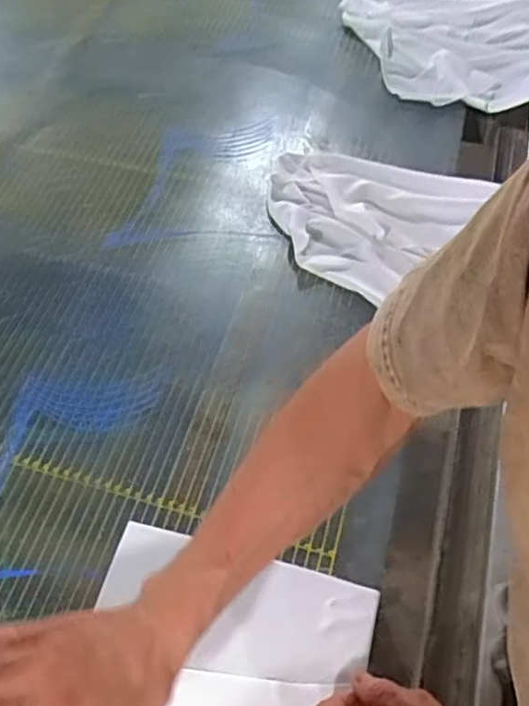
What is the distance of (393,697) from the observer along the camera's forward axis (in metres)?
0.436

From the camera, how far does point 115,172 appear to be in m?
0.803

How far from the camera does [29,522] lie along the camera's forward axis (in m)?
0.540

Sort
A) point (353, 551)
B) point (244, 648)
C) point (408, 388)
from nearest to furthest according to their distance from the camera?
point (408, 388), point (244, 648), point (353, 551)

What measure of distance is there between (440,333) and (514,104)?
619mm

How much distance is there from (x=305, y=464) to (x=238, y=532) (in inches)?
2.44

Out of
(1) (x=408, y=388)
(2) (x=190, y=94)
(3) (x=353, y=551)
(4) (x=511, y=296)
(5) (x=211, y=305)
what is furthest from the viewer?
(2) (x=190, y=94)

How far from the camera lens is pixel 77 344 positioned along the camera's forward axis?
0.654 m

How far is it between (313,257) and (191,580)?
391 mm

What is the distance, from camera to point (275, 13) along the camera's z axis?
3.362 feet

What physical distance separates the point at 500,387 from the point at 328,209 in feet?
1.445

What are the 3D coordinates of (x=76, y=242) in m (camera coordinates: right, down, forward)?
(-0.216, -0.127, 0.739)

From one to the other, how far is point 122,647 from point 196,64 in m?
0.828

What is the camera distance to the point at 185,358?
64.4 cm

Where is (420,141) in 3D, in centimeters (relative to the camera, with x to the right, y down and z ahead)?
(18.9, -25.7, 82.4)

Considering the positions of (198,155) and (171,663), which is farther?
(198,155)

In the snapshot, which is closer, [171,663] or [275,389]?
[171,663]

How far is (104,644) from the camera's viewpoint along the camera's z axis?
1.328 ft

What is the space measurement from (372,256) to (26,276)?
1.238ft

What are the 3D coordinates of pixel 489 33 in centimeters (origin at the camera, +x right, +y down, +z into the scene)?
(30.1, -42.9, 91.9)

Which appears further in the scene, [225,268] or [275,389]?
[225,268]

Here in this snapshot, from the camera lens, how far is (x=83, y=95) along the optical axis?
0.907 m

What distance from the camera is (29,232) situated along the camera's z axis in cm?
74.0
